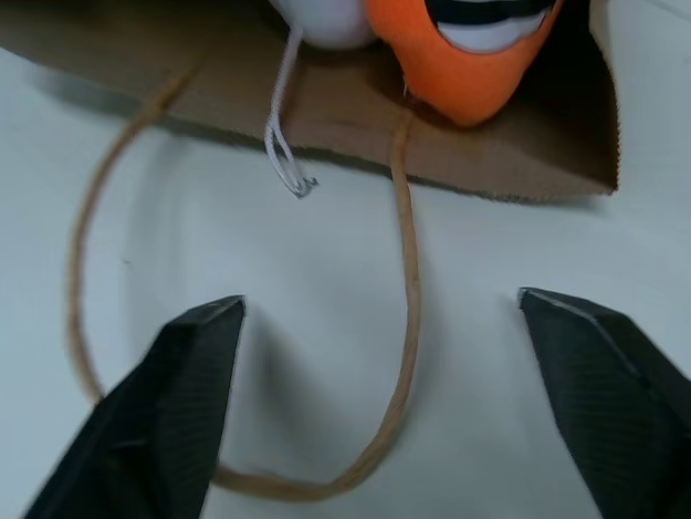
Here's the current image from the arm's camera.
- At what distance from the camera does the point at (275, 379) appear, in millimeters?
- Roughly 105 mm from the viewpoint.
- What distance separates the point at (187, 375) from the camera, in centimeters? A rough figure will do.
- 7 cm.
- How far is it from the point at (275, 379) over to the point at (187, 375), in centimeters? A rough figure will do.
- Approximately 4 cm.
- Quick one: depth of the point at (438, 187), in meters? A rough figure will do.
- That's 0.13 m.
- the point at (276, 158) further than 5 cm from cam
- Yes
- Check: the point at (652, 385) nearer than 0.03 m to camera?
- No
